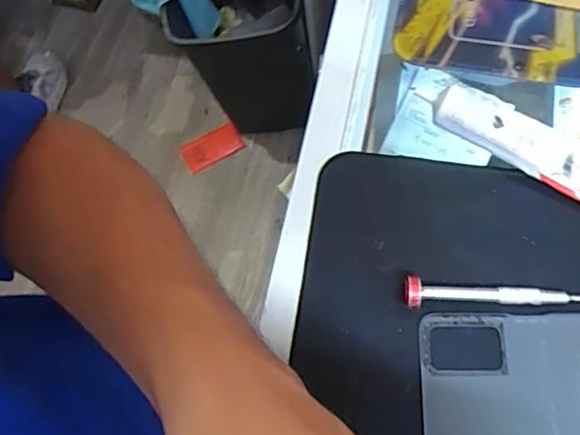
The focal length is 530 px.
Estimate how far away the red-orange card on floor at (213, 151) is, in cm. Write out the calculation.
Edges: (184, 162), (239, 133)
Physical size ~ 17.8 cm
Size in the image = sqrt((239 - 184)**2 + (162 - 133)**2) = 62 px
Distance from the camera = focal length * physical size / size in the image = 530 * 17.8 / 62 = 152.2 cm
